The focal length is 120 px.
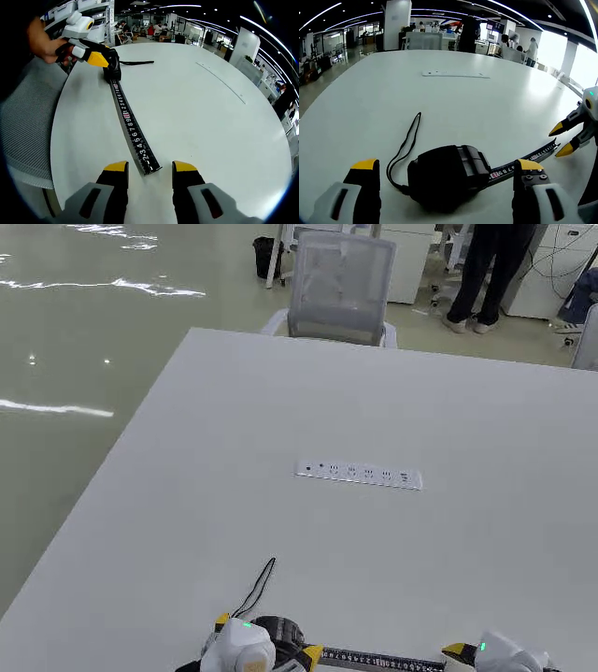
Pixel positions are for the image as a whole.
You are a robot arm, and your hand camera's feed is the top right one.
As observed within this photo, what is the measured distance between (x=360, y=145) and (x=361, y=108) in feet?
0.385

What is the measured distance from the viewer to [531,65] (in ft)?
10.409

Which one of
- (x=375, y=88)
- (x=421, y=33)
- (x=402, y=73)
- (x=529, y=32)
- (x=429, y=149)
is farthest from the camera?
(x=529, y=32)

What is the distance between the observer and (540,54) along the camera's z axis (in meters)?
3.950

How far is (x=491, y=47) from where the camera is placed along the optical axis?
3101mm

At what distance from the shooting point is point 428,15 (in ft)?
15.886

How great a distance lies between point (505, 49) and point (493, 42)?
239.8 centimetres

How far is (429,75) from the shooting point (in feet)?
1.406

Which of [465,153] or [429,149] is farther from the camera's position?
[429,149]

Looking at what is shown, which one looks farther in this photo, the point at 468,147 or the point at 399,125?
the point at 399,125

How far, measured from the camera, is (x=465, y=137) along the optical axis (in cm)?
21.7

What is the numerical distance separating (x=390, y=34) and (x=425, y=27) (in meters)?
1.681

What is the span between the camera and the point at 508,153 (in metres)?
0.193

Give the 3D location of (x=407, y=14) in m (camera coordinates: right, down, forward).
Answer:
(-1.841, -4.176, 3.639)

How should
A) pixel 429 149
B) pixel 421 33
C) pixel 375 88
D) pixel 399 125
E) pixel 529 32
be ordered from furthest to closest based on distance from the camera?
pixel 529 32, pixel 421 33, pixel 375 88, pixel 399 125, pixel 429 149

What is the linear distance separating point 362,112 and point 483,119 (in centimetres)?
28.9

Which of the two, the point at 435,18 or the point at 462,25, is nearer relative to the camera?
the point at 462,25

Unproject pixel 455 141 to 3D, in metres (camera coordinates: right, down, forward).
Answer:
(0.013, 0.053, 0.207)

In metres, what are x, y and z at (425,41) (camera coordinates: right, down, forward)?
(-0.320, -0.939, 1.382)

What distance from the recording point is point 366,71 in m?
0.427

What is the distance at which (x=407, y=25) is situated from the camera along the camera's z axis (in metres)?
3.943

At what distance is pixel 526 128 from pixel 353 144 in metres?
0.381

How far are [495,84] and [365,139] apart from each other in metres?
0.463
